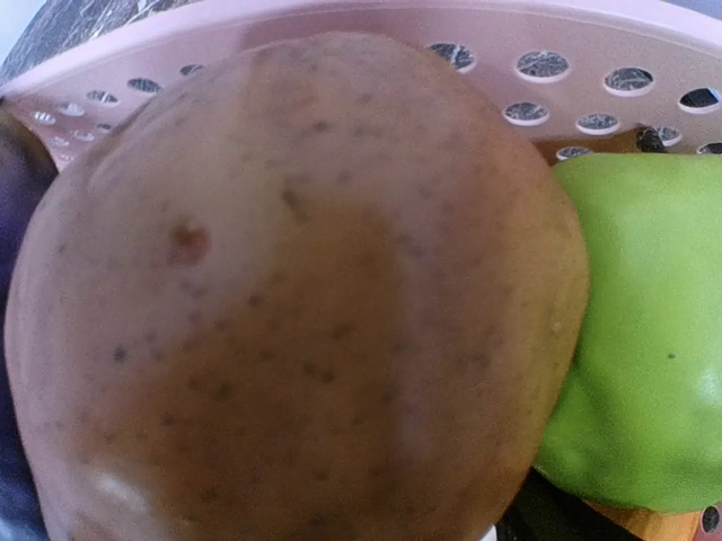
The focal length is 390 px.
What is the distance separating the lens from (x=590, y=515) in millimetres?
54

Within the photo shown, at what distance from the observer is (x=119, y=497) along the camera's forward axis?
0.038 m

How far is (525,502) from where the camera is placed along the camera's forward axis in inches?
2.70

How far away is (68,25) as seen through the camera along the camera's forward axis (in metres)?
0.189

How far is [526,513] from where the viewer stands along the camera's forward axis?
66 millimetres

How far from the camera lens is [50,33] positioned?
0.643 ft

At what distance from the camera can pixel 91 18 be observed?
0.180 m
